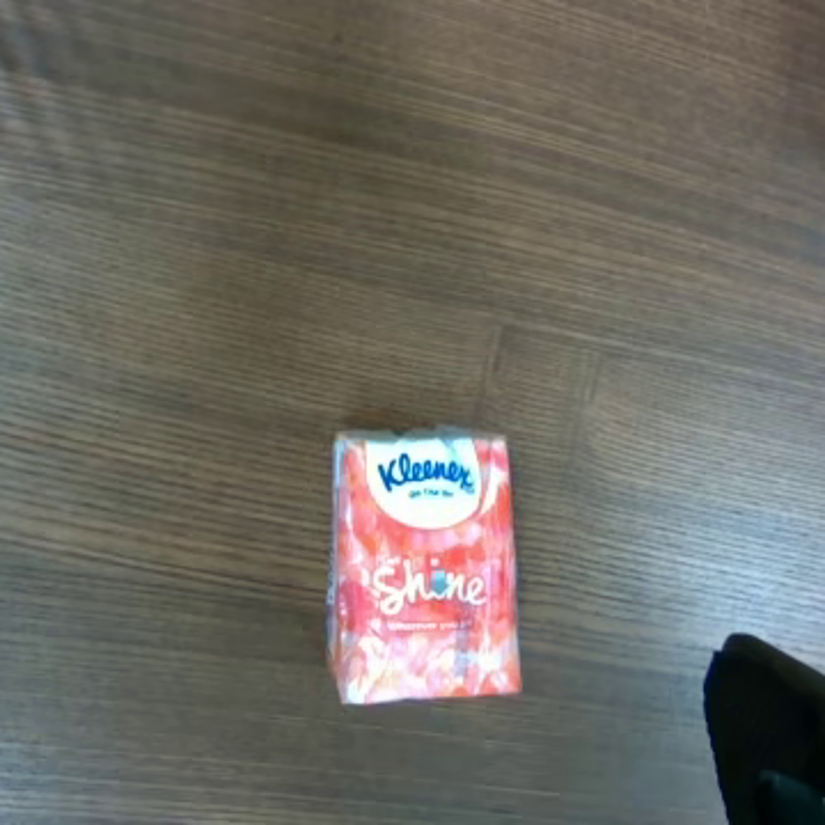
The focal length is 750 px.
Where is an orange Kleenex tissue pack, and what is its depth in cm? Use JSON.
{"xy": [422, 569], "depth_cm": 20.6}
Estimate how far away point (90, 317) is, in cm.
22.2
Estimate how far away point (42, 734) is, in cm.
21.7
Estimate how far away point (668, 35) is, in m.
0.262
